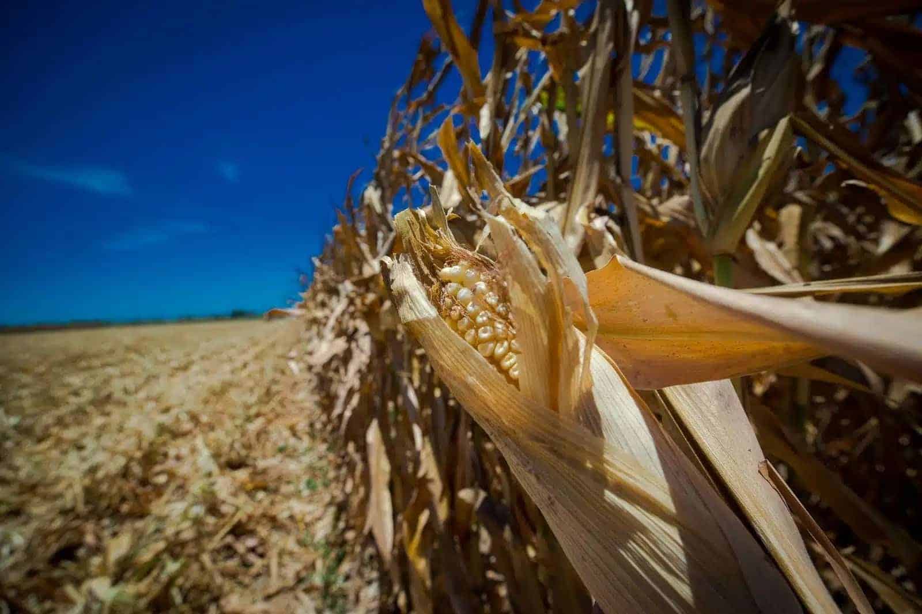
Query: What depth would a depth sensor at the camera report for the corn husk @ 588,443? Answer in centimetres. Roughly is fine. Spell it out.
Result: Twenty centimetres
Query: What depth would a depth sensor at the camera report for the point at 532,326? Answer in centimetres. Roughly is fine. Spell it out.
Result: Twenty-one centimetres
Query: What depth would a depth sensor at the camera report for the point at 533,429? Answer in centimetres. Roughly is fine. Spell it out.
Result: Twenty-one centimetres
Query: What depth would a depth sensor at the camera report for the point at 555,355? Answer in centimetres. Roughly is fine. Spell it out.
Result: Twenty-one centimetres
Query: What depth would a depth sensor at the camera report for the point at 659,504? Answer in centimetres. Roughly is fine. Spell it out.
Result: Nineteen centimetres
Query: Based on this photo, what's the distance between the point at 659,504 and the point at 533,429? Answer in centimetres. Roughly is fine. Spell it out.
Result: Six centimetres
